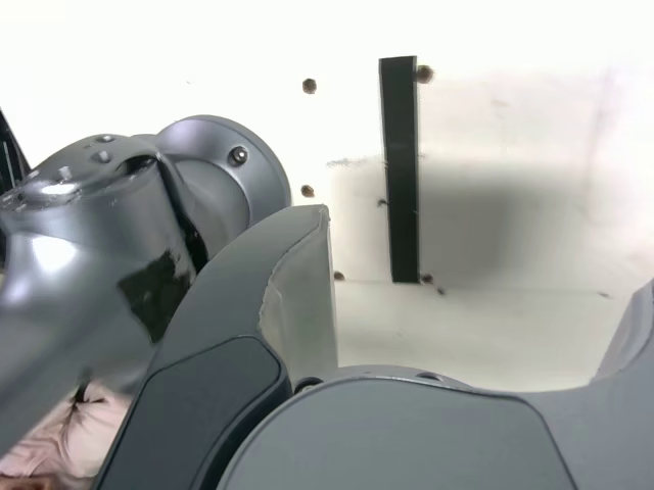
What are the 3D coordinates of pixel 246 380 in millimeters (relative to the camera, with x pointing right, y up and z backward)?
(-13, -23, -67)

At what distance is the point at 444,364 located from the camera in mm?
319

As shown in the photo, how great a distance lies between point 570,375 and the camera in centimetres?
29.6

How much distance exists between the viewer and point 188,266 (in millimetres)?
204

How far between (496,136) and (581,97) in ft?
0.14

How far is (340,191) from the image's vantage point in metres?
0.26

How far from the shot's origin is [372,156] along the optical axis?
0.797ft

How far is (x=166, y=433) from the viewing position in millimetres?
61

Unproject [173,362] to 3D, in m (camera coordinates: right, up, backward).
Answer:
(-0.027, -0.021, -0.072)

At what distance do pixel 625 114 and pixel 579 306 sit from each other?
12.6cm

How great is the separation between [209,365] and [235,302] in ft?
0.05

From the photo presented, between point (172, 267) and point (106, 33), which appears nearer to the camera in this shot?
point (172, 267)

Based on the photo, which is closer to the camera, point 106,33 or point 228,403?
point 228,403

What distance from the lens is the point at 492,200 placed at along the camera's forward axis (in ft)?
0.79

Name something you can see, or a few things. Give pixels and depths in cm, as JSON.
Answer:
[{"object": "thin black strip", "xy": [400, 168], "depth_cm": 24.3}]

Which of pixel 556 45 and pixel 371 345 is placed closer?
pixel 556 45

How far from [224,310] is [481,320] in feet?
0.82

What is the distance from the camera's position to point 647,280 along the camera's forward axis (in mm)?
243
